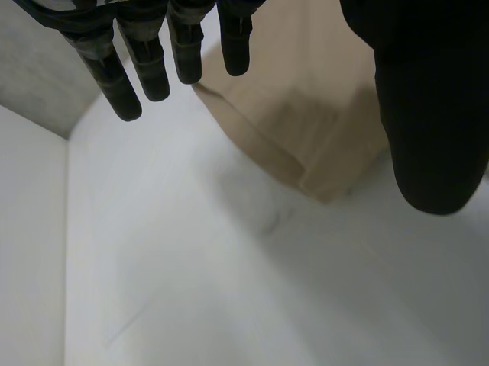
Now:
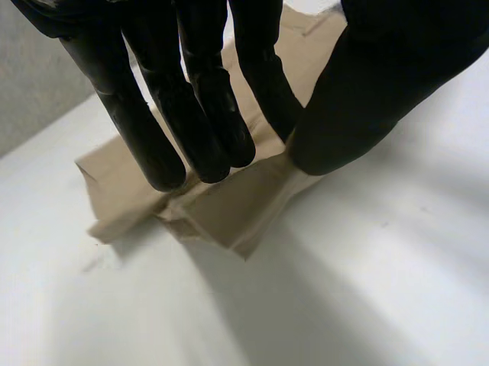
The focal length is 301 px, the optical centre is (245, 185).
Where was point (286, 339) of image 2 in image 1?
out of view
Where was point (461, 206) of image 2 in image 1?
out of view
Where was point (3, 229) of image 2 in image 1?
[118, 180]
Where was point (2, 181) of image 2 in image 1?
[101, 126]
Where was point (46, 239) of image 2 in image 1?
[180, 187]
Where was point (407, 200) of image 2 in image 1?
out of view
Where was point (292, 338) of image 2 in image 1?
out of view
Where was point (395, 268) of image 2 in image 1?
out of view
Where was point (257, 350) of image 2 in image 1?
out of view
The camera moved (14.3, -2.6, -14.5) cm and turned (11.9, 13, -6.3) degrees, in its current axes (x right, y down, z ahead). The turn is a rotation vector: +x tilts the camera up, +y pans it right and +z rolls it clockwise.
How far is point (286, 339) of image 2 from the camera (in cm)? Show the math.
In image 1: out of view, so can't triangulate
Depth ~ 21.3 cm
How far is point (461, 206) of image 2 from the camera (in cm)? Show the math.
In image 1: out of view, so can't triangulate
Depth ~ 22.7 cm
